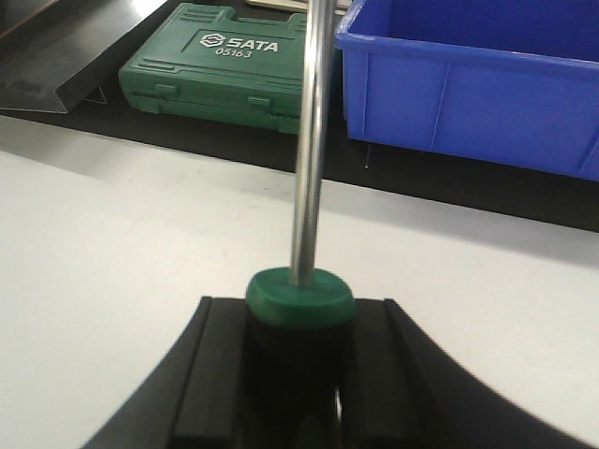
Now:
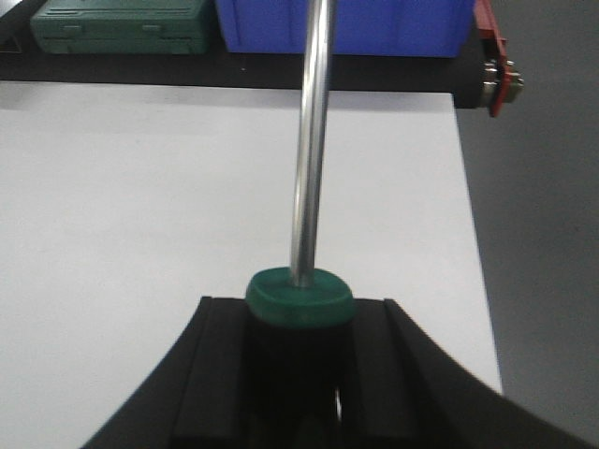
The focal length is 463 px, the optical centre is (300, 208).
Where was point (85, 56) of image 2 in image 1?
[177, 119]
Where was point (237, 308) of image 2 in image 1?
on the gripper
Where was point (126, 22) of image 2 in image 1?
[230, 90]
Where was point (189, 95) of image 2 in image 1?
[292, 188]
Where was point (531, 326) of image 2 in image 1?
out of view
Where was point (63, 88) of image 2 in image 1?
[147, 154]
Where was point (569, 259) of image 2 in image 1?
out of view
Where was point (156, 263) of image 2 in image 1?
out of view
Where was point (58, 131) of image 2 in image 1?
[132, 218]
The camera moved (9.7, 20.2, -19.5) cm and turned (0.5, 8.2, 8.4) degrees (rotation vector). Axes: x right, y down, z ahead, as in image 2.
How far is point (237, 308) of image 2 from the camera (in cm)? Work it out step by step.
Same point in image 1: it moves with the camera, so can't triangulate
Depth by eye ≈ 9.9 cm
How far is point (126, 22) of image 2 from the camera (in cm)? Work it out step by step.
Same point in image 1: (230, 90)
Lens distortion: small
Corrected for the turn = (230, 90) rotated by (-0.5, -8.2, -8.4) degrees = (144, 107)
Parallax in y = 107 − 22 = 85 px
Pixels from centre = 107 − 208 = -101 px
Depth = (focal length × move down − pixels from centre × move ahead) / parallax = (463 × 20.2 − (-101) × (-19.5)) / 85 = (9352.6 − 1969.5) / 85 = 7383.1 / 85 = 86.9 cm
